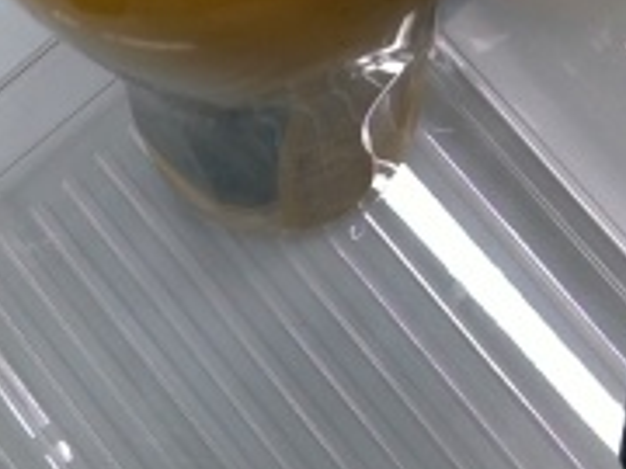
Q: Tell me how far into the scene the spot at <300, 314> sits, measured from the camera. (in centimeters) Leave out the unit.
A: 17.6
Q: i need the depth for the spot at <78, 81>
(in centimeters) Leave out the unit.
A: 18.4
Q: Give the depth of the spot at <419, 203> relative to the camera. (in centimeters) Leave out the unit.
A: 18.1
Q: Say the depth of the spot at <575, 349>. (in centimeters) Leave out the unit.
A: 17.6
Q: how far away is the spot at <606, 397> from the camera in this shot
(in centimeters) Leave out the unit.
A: 17.5
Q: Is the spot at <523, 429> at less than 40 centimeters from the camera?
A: yes
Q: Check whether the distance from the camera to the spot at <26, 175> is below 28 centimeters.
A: yes
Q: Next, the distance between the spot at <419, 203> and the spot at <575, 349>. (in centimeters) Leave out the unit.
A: 4.8
